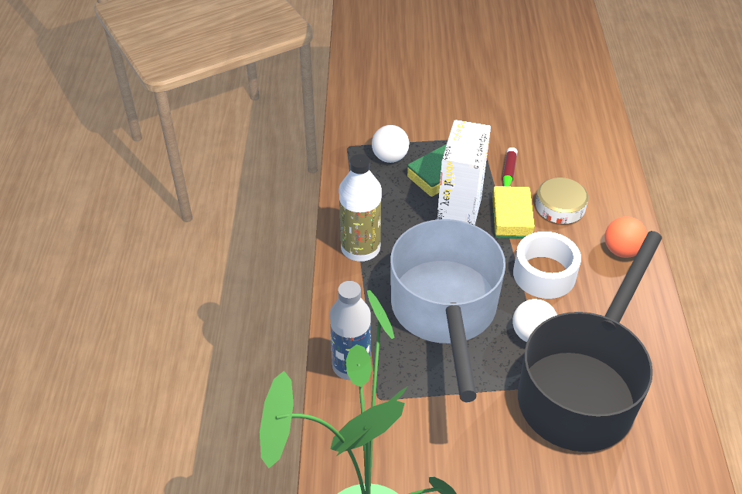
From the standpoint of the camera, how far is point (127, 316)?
2157 millimetres

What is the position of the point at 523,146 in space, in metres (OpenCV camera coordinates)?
(0.281, -0.185, 1.630)

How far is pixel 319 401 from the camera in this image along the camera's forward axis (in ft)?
4.129

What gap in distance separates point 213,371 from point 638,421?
109.6 centimetres

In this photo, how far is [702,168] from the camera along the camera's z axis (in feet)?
8.266

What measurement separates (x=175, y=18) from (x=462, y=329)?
53.24 inches

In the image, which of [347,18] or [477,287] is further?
[347,18]

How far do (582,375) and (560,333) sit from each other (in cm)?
7.0

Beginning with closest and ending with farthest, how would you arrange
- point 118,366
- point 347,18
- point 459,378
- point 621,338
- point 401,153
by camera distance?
point 459,378, point 621,338, point 401,153, point 347,18, point 118,366

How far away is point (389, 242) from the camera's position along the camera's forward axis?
57.69 inches

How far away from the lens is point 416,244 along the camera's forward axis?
4.554 ft

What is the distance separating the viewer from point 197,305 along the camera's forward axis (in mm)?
2180

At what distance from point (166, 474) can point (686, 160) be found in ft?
5.463

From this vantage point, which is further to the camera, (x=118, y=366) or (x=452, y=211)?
(x=118, y=366)

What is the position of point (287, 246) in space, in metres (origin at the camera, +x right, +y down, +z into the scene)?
(-0.219, -0.001, 2.313)

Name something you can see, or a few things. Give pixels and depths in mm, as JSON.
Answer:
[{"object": "pot", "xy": [587, 370], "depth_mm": 1290}]

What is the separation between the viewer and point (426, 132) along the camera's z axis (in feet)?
5.431

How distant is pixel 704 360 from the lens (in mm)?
2072
